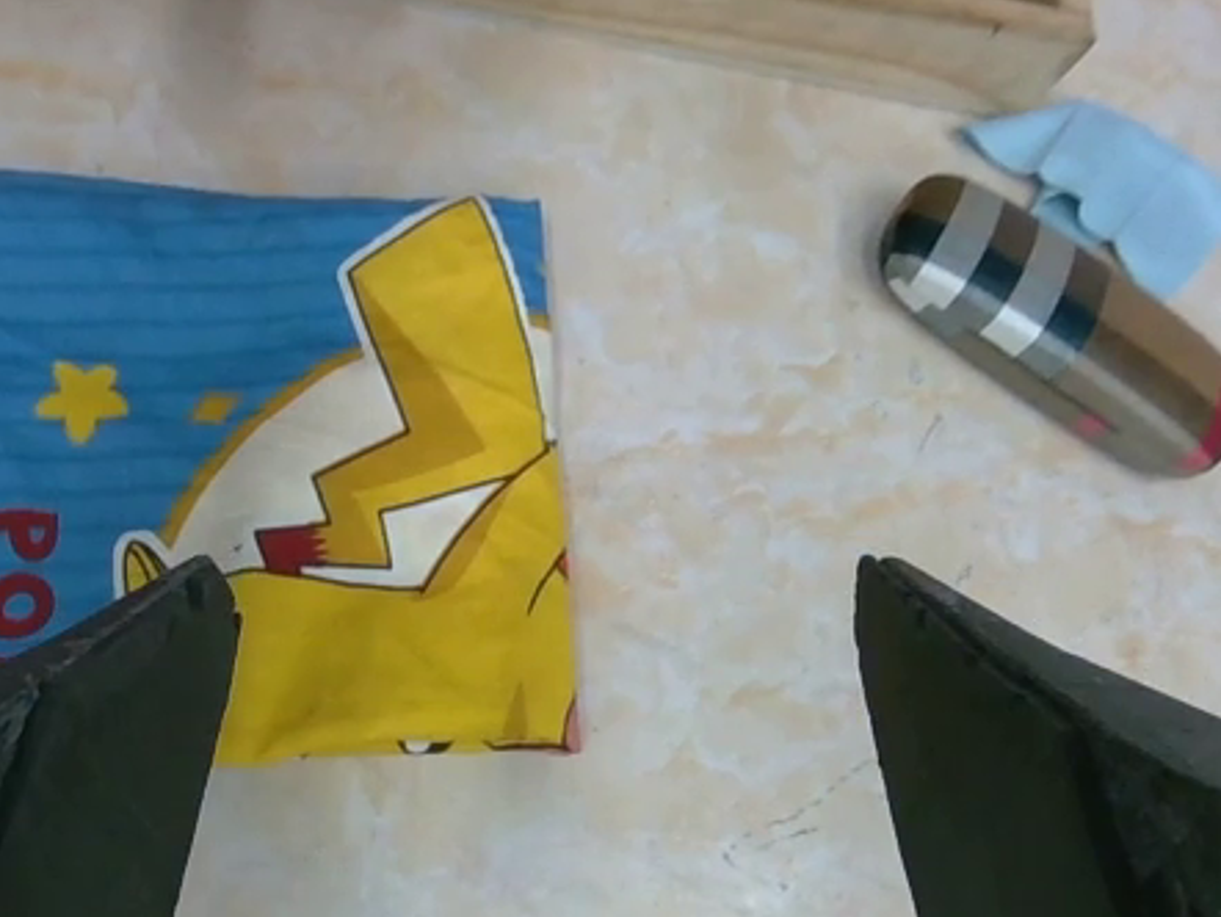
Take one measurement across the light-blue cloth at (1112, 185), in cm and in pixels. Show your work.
Actual span ~ 11.0 cm
Edge pixels: (1009, 116), (1211, 251)
Span in pixels = sqrt((1211 - 1009)**2 + (251 - 116)**2) = 243 px
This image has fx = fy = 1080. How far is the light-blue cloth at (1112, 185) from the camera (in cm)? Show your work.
Distance from the camera = focal length * actual span / span in pixels = 1080 * 11.0 / 243 = 48.9 cm
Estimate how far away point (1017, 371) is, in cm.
41.3
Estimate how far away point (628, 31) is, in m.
0.440
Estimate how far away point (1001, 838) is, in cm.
10.2
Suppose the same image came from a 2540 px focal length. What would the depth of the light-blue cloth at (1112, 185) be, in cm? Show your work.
Distance from the camera = focal length * actual span / span in pixels = 2540 * 11.0 / 243 = 115.0 cm
